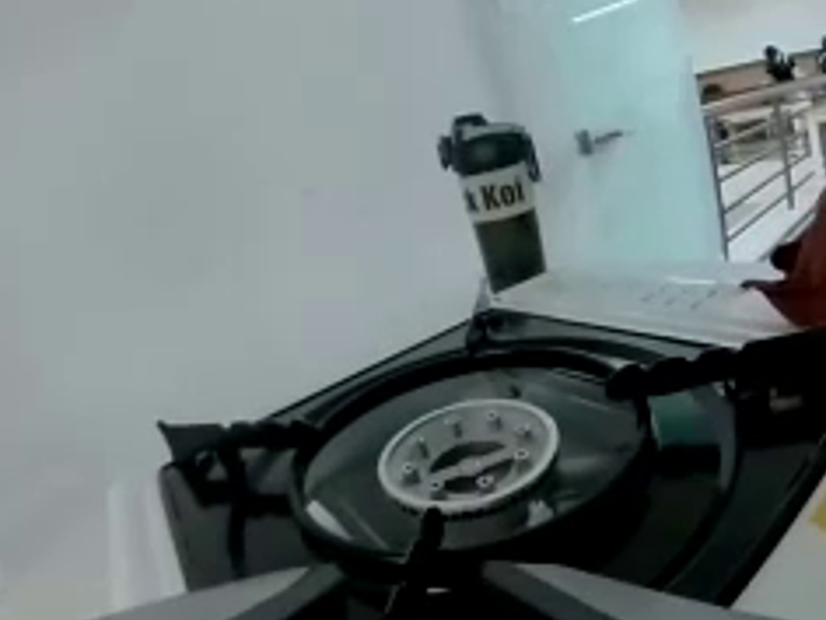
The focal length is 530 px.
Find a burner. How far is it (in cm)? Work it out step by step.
Pixel: (470, 443)
Opposite edges: (381, 477), (559, 441)
Apparent span = sqrt((559 - 381)^2 + (477 - 441)^2) = 182 px
Physical span: about 6.6 cm
Distance = focal length * physical span / apparent span = 530 * 6.6 / 182 = 19.2 cm
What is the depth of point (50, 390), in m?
0.827
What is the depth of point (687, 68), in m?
1.798
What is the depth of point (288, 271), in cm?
106.9
